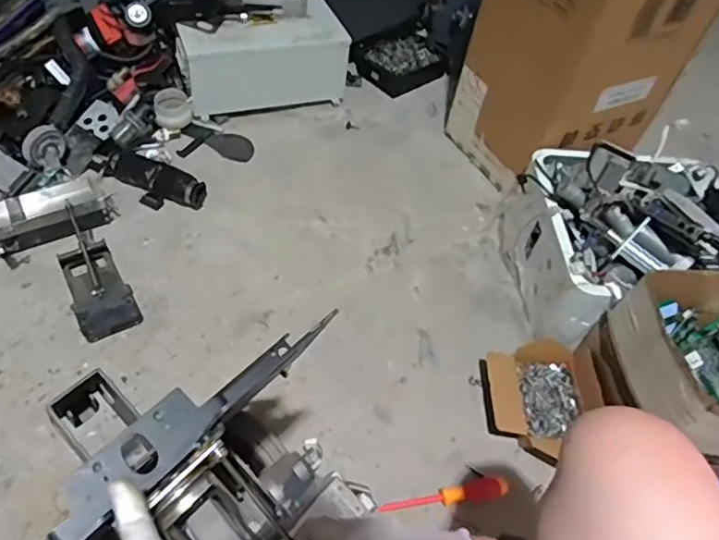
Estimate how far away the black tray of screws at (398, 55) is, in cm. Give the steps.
Opposite edges: (359, 76), (429, 44)
Actual size parallel to the image plane ≈ 22.4 cm
Size in pixels = sqrt((429 - 359)^2 + (76 - 44)^2) = 77 px
Focal length ≈ 570 px
Distance = focal length * actual size / size in pixels = 570 * 22.4 / 77 = 165.8 cm
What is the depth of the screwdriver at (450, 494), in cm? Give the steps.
Opposite edges: (376, 511), (507, 484)
Actual size parallel to the image plane ≈ 21.3 cm
Size in pixels = sqrt((507 - 376)^2 + (511 - 484)^2) = 134 px
Distance = focal length * actual size / size in pixels = 570 * 21.3 / 134 = 90.6 cm
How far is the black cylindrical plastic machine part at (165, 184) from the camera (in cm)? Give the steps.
Opposite edges: (113, 167), (204, 203)
Actual size parallel to the image plane ≈ 22.5 cm
Size in pixels = sqrt((204 - 113)^2 + (203 - 167)^2) = 98 px
Distance = focal length * actual size / size in pixels = 570 * 22.5 / 98 = 130.9 cm
